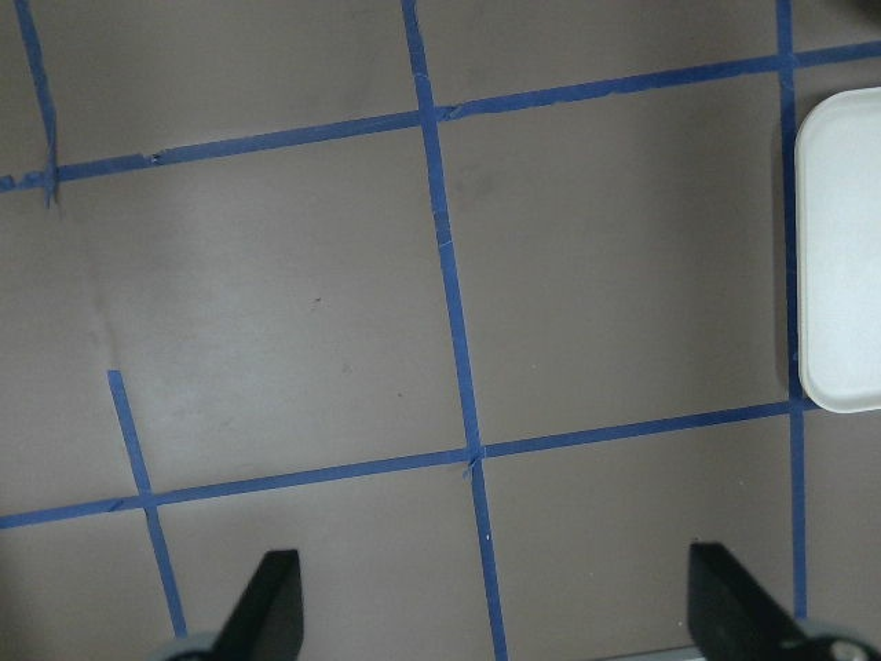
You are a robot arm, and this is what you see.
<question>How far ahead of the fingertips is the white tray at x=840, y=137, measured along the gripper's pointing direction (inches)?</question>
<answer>roughly 11.4 inches</answer>
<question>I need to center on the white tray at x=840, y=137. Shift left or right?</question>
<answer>right</answer>
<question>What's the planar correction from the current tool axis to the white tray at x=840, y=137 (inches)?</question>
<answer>10.0 inches right; 6.2 inches up</answer>
